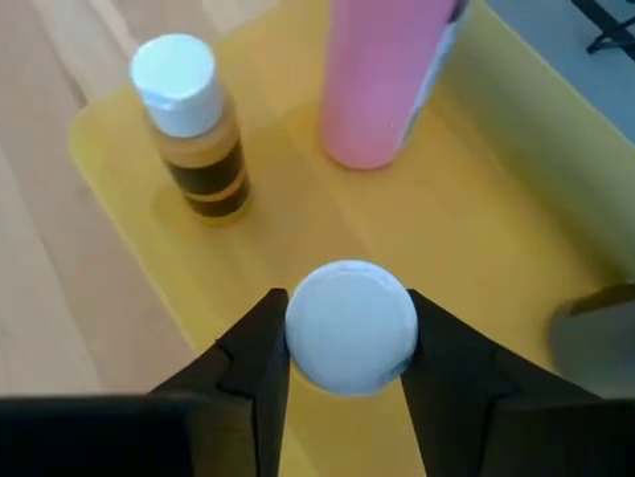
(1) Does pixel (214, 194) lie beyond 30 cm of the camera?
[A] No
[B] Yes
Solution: A
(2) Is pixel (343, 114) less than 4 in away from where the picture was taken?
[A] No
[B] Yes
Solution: A
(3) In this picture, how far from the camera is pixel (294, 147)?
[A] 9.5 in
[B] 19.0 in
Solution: A
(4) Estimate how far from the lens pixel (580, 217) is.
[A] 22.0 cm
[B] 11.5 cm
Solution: A
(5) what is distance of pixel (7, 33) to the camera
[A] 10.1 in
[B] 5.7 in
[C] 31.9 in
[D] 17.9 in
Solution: A
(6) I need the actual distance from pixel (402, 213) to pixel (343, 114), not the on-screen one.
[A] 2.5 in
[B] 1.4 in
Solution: A
